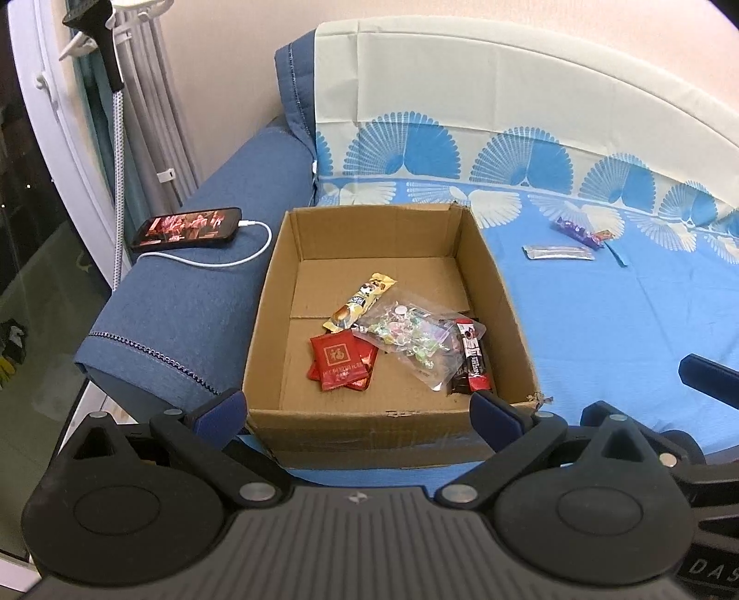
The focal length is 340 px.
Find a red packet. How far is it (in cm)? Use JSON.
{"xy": [340, 363], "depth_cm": 41.5}
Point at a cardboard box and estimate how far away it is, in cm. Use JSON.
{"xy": [432, 249], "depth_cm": 55.8}
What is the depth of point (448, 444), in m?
0.32
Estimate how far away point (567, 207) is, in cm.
70.4
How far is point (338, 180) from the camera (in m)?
0.76
